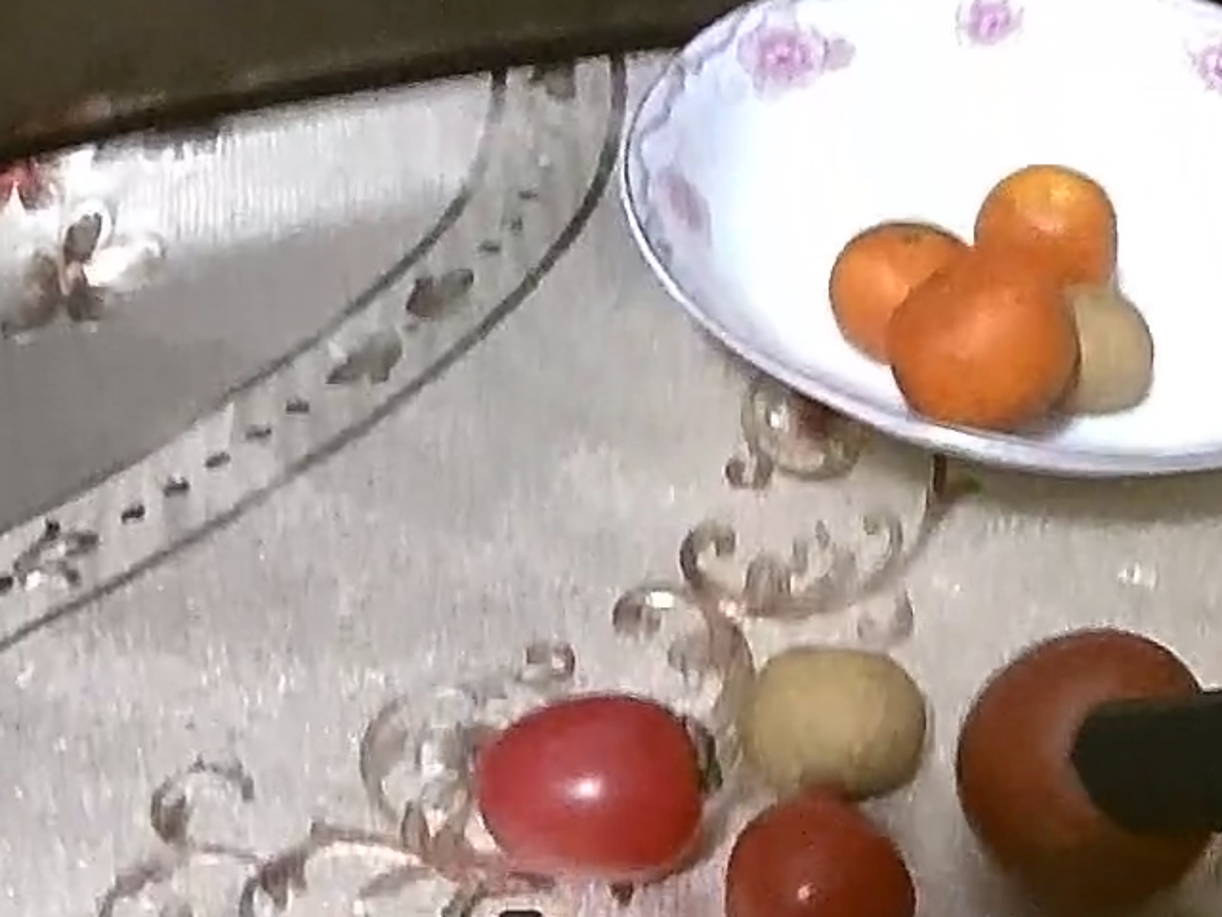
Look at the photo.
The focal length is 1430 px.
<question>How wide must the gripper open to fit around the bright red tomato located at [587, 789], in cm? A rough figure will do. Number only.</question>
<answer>3</answer>
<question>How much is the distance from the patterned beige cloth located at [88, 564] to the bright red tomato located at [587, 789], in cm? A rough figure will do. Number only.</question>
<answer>12</answer>
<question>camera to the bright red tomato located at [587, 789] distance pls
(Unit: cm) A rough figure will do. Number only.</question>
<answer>21</answer>
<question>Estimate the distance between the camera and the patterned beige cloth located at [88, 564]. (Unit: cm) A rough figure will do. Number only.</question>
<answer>26</answer>
